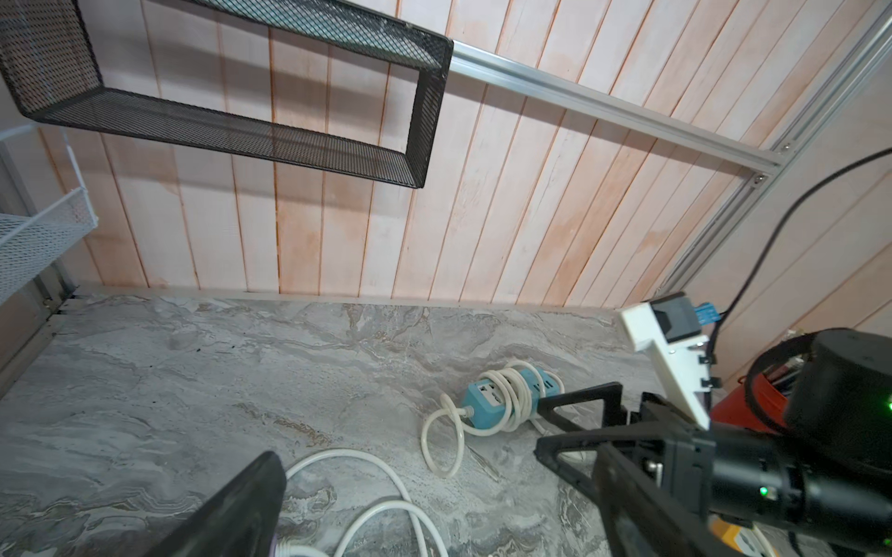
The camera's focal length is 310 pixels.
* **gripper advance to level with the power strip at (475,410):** 0.221 m
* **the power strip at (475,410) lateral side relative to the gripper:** Right
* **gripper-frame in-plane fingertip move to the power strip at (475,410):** Right: 0.047 m, down: 0.220 m
